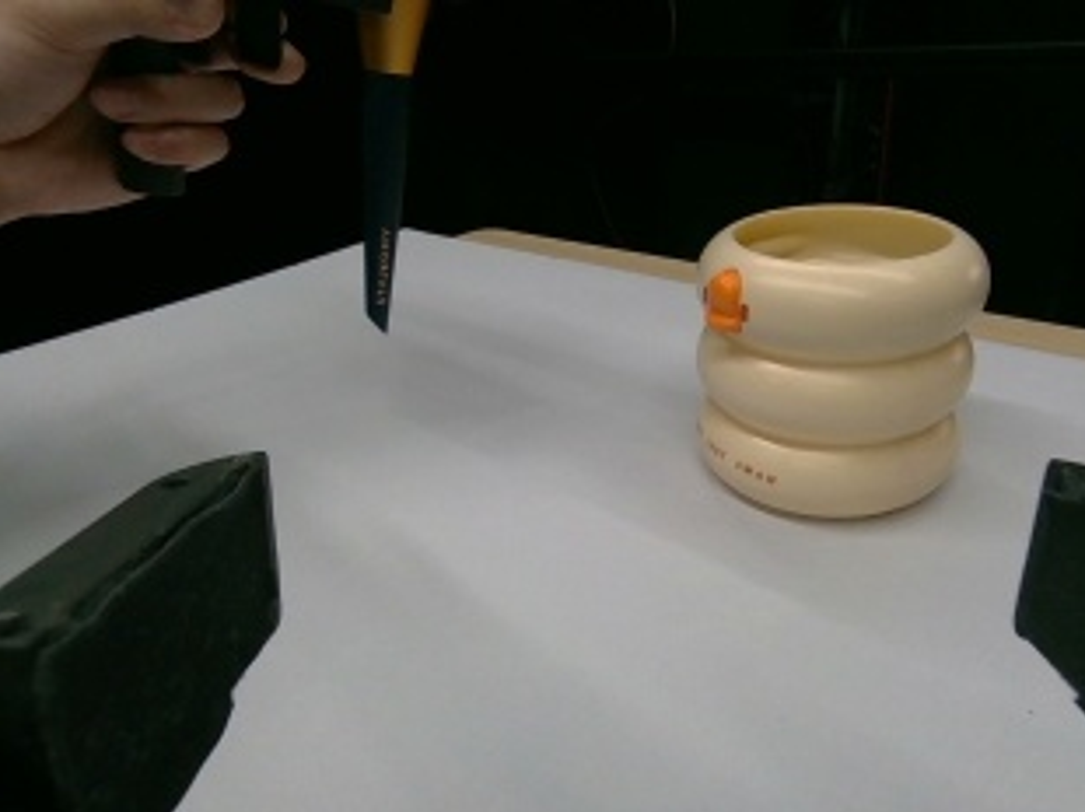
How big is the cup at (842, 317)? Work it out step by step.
Physical size ~ 12.7 cm
Edge pixels: (835, 517), (847, 205)
Apparent size = sqrt((847 - 835)**2 + (517 - 205)**2) = 312 px
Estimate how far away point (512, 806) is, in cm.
20.2
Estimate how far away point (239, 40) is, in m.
0.283
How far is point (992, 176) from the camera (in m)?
1.466
